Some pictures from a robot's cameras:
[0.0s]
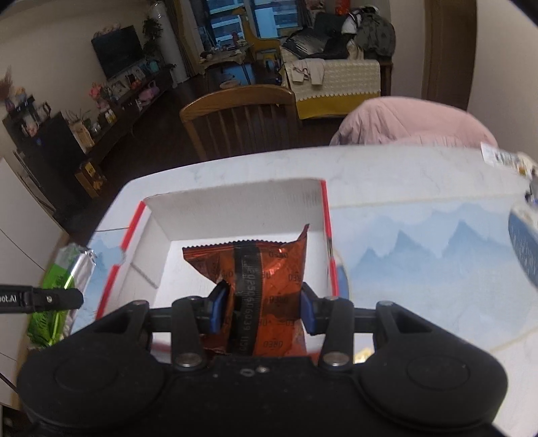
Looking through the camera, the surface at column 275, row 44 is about 3.5 meters away.
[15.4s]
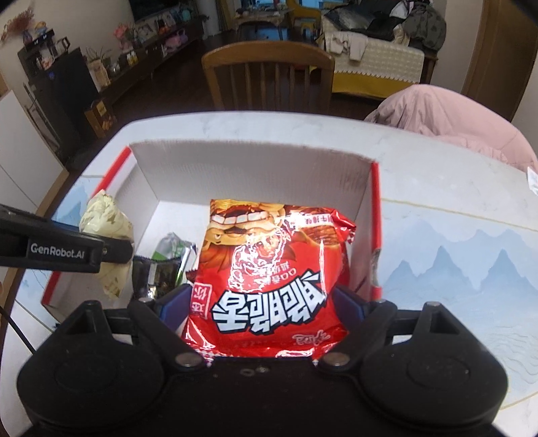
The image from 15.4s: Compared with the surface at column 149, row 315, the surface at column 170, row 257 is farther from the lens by 0.2 meters.
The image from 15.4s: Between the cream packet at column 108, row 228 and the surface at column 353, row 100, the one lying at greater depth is the surface at column 353, row 100.
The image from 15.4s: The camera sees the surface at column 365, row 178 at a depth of 0.2 meters.
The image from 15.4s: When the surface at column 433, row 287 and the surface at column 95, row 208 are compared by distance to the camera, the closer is the surface at column 95, row 208.
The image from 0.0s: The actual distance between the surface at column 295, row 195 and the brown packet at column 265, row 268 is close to 0.2 meters.
